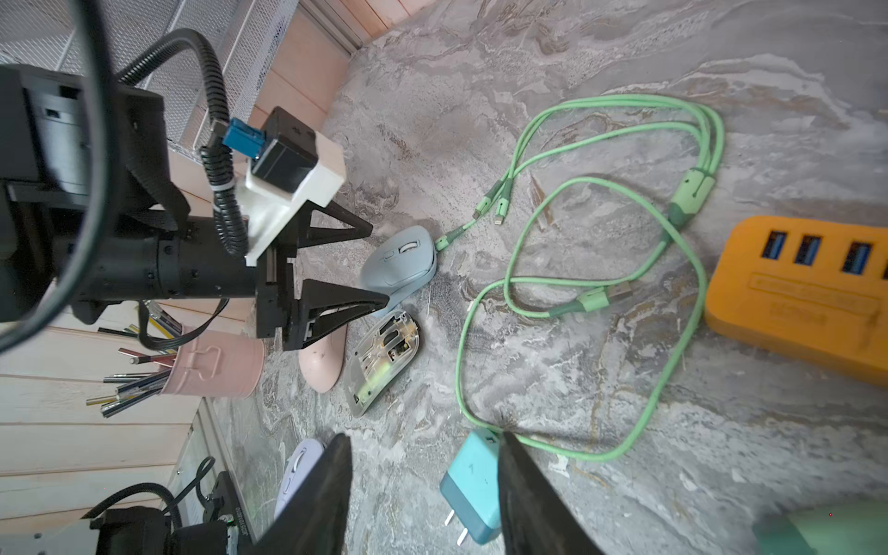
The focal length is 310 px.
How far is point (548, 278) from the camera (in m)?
0.23
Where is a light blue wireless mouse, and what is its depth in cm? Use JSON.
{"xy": [399, 268], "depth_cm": 30.5}
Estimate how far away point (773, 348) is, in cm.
14.0
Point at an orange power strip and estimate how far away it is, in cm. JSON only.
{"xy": [784, 270], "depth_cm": 13.1}
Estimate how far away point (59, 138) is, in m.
0.16
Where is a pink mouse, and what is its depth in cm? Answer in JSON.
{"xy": [322, 357], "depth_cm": 34.2}
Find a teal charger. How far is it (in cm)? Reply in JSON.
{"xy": [470, 488], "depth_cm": 19.3}
